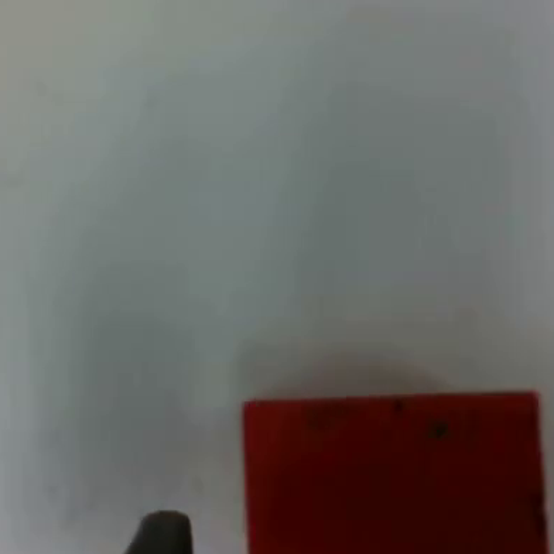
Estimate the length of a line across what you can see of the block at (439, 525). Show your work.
True size ≈ 5.0 cm
Opposite edges: (248, 533), (546, 522)
Size in pixels = √((546 - 248)² + (533 - 522)²) = 298 px
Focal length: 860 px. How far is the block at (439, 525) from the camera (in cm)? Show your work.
Depth = focal length · true size / size in pixels = 860 · 5.0 / 298 = 14.4 cm
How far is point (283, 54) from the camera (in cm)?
20.0
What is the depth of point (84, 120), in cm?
20.0
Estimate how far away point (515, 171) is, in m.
0.19
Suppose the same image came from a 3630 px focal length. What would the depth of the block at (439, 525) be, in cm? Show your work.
Depth = focal length · true size / size in pixels = 3630 · 5.0 / 298 = 60.9 cm
